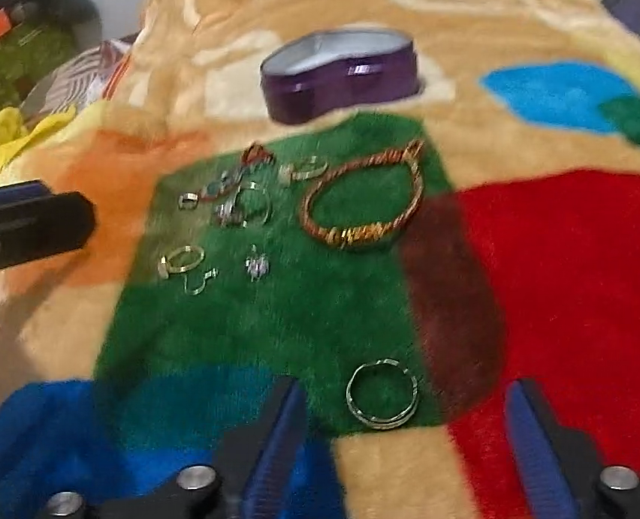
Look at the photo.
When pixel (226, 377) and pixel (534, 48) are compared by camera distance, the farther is pixel (534, 48).
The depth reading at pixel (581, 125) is twenty-one centimetres.
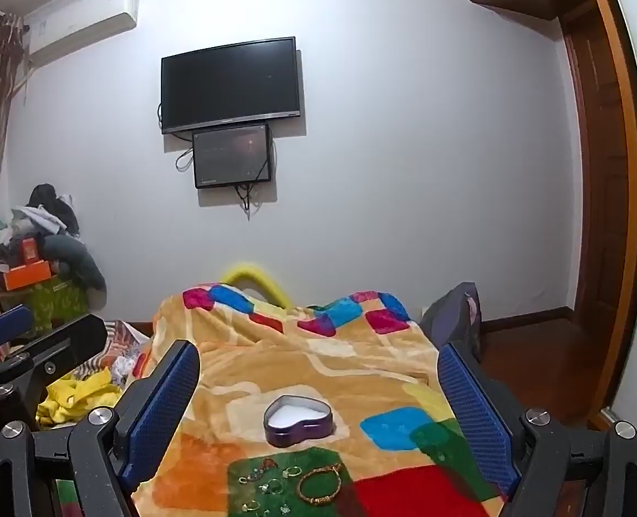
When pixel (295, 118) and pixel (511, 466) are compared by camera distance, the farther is pixel (295, 118).
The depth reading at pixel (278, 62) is one hundred fifty-one centimetres.
